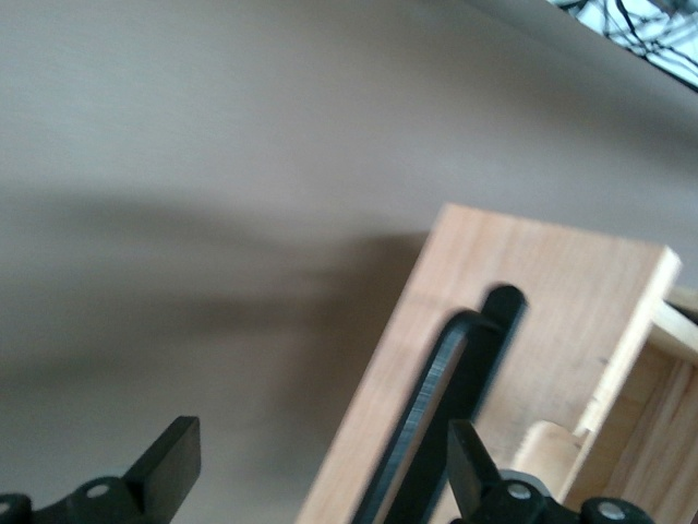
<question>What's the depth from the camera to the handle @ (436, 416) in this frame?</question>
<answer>21.2 cm</answer>
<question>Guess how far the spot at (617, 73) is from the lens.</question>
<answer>62.2 cm</answer>
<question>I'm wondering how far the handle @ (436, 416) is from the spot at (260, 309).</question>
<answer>28.0 cm</answer>
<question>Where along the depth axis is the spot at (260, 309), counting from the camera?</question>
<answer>45.2 cm</answer>
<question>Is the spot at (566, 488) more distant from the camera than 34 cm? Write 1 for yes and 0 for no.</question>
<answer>0</answer>
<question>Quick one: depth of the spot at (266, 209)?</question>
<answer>43.1 cm</answer>
